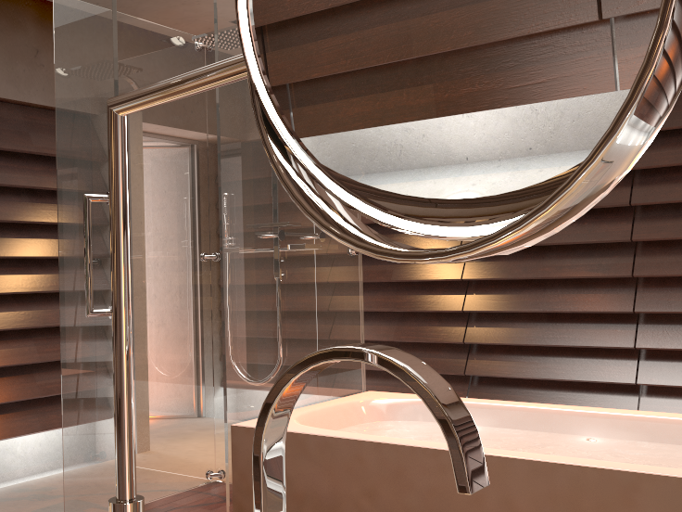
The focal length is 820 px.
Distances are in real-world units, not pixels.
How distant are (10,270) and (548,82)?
4440mm

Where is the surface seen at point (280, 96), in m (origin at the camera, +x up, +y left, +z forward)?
(0.07, 0.03, 0.34)

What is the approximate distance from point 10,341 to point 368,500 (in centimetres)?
260

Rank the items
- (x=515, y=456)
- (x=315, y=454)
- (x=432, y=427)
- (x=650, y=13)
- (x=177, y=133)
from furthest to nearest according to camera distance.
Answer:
(x=177, y=133)
(x=432, y=427)
(x=315, y=454)
(x=515, y=456)
(x=650, y=13)

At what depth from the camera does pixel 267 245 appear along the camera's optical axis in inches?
119

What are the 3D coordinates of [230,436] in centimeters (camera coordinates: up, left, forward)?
(-62, 38, 283)

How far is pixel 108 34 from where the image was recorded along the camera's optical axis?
2623 mm

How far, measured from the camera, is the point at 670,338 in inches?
171

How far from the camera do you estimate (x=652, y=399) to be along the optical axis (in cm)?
442

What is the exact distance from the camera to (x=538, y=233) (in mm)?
268

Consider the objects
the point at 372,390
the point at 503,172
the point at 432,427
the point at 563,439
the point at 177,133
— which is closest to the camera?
the point at 503,172

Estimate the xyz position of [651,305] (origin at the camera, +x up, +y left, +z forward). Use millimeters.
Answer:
(-260, -1622, 4382)

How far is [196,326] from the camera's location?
3.96 metres

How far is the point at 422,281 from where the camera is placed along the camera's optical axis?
17.2 feet

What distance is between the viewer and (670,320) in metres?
4.39

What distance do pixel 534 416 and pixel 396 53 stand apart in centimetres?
291

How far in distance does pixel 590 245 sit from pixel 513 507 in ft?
8.76

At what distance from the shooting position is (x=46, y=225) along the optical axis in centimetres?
456

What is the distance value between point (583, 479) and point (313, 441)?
0.85m

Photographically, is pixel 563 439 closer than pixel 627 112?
No

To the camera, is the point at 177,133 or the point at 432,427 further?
the point at 177,133

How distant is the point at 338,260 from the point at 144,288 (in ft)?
3.05

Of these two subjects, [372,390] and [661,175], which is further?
[372,390]
